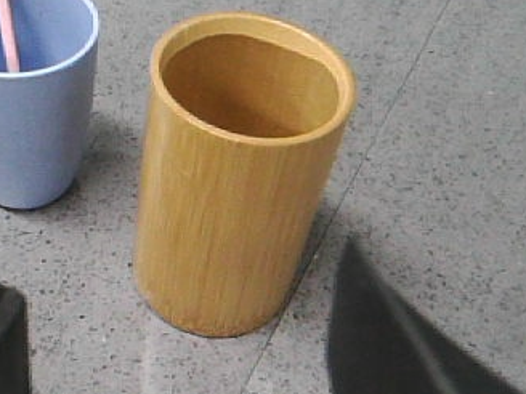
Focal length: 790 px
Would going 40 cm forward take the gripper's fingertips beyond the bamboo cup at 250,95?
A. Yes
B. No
A
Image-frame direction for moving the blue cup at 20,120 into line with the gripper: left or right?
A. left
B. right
B
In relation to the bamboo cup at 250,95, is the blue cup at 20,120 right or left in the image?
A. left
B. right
A
